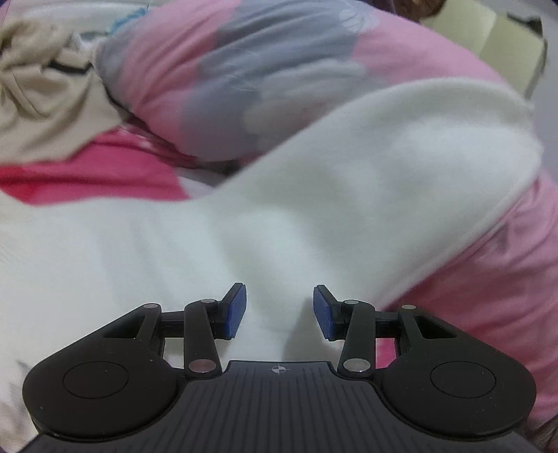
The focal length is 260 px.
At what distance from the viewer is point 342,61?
0.501 ft

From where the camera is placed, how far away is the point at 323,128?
0.543 feet

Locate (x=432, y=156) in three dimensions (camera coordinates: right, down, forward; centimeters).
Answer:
(9.7, -4.5, 14.0)

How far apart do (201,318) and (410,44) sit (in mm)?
228

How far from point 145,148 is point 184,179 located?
73 mm

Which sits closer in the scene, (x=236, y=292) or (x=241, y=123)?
(x=236, y=292)

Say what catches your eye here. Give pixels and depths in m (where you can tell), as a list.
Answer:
- red-pink blanket [87,174]: 0.219 m
- white fluffy garment [174,251]
- crumpled beige garment [42,101]

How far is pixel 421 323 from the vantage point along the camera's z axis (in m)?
0.080

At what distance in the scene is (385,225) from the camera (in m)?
0.152

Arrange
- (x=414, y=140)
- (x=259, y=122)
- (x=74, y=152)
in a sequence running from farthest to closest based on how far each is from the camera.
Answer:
(x=74, y=152) > (x=259, y=122) > (x=414, y=140)

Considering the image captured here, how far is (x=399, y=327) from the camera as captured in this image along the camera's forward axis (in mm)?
84

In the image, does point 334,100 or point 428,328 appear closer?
point 428,328

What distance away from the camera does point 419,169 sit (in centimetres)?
14.3

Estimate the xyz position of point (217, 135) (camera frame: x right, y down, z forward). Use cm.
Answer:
(-5.0, -7.5, 20.0)

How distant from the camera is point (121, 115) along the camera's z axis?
0.935 ft

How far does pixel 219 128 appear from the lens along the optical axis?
19.5 cm

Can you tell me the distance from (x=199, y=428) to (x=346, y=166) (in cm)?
15.9

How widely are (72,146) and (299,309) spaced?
0.309 meters
